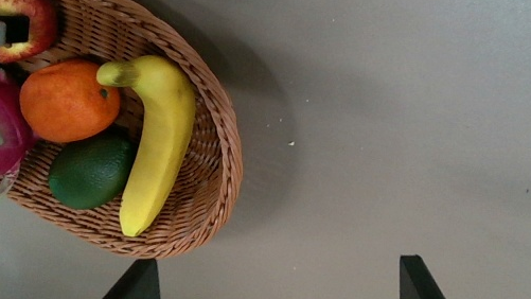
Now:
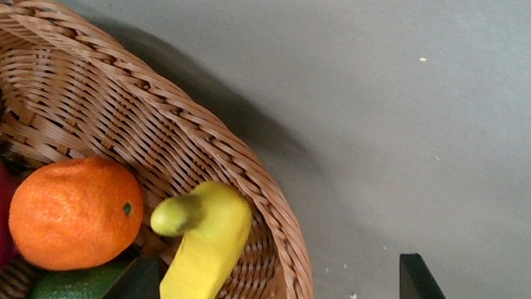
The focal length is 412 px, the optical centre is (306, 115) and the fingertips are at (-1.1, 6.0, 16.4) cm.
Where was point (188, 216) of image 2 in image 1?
[122, 72]
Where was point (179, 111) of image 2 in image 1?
[115, 6]
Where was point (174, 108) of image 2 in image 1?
[110, 3]
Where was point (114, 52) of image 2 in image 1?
out of view
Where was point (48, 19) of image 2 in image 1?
out of view
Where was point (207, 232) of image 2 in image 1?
[146, 87]
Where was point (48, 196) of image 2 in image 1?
[41, 86]
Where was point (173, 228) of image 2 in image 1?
[111, 80]
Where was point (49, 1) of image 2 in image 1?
out of view
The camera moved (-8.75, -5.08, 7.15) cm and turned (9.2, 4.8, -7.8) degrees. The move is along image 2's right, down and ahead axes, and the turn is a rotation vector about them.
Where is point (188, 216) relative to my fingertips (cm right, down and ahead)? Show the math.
Same point in image 1: (122, 72)
Lens distortion: small
With the camera's turn undone = (122, 72) rotated by (-9.2, -4.8, 7.8) degrees = (84, 110)
Shift in y = 110 - 216 = -106 px
Pixels from centre = 110 - 115 = -5 px
Depth = (focal length · move down - pixels from centre · move ahead) / shift = (412 · (-5.08) - (-5) · 7.15) / (-106) = (-2092.96 - (-35.75)) / (-106) = -2057.21 / (-106) = 19.4 cm
Right of the camera = (x - centre x) · depth / focal length = (188 - 306) · 19.4 / 412 = -5.6 cm
Down from the camera = (y - centre y) · depth / focal length = (216 - 115) · 19.4 / 412 = 4.8 cm
From the fingertips = (right, down, depth) - fingertips = (-5.6, 4.8, 19.4) - (-1.1, 6.0, 16.4) = (-4.5, -1.2, 3.0) cm
Between the fingers? no
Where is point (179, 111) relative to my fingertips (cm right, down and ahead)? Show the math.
Same point in image 1: (115, 6)
Lens distortion: small
With the camera's turn undone = (115, 6) rotated by (-9.2, -4.8, 7.8) degrees = (91, 44)
Shift in x = 91 - 179 = -88 px
Pixels from centre = 91 - 306 = -215 px
Depth = (focal length · move right - pixels from centre · move ahead) / shift = (412 · (-8.75) - (-215) · 7.15) / (-88) = (-3605 - (-1537.25)) / (-88) = -2067.75 / (-88) = 23.5 cm
Right of the camera = (x - centre x) · depth / focal length = (179 - 306) · 23.5 / 412 = -7.2 cm
Down from the camera = (y - centre y) · depth / focal length = (111 - 115) · 23.5 / 412 = -0.2 cm
From the fingertips = (right, down, depth) - fingertips = (-7.2, -0.2, 23.5) - (-1.1, 6.0, 16.4) = (-6.1, -6.2, 7.1) cm
Between the fingers? no
